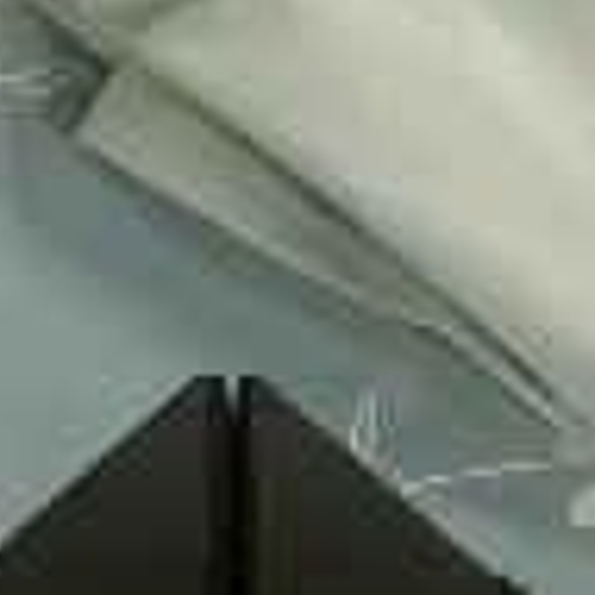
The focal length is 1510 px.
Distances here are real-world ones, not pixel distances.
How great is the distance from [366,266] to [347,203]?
0.021m

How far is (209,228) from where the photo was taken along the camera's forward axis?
1.312 ft

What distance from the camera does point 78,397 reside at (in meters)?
0.377

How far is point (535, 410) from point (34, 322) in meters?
0.165

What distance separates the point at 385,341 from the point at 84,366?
94 mm

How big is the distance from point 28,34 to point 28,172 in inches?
1.38

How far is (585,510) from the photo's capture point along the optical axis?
0.468 m

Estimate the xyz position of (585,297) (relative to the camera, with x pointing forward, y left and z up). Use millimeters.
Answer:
(450, -85, 0)

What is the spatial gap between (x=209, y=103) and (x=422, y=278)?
8.4 cm

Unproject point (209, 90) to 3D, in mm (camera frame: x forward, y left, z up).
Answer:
(400, 23, 55)

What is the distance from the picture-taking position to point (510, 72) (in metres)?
0.449

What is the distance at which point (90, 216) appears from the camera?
0.381 metres

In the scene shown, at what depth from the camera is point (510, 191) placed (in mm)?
441

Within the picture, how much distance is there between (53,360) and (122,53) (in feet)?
0.268

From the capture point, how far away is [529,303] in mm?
438

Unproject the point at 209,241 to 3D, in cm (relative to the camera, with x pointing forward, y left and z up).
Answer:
(40.0, 2.3, 1.5)

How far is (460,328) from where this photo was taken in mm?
444

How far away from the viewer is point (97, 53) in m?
0.384
